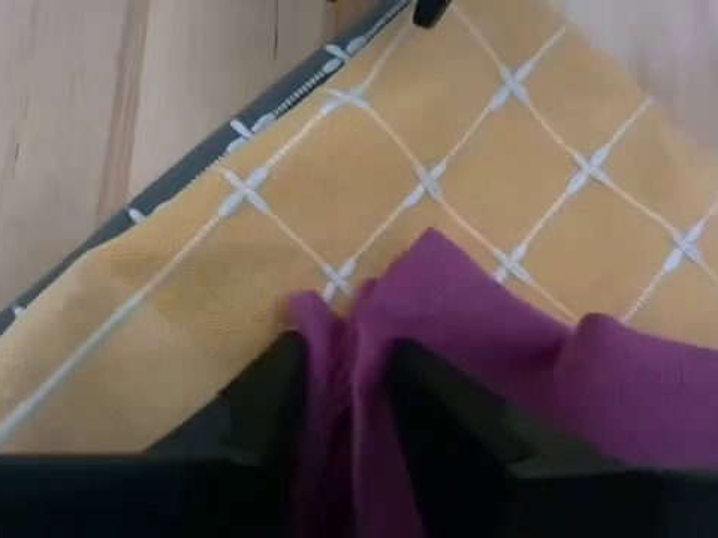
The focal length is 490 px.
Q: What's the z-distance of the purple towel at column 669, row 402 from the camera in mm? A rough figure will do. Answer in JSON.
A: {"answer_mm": 93}
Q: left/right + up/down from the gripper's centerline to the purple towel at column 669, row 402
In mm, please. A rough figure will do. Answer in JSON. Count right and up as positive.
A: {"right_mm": 60, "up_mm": -1}
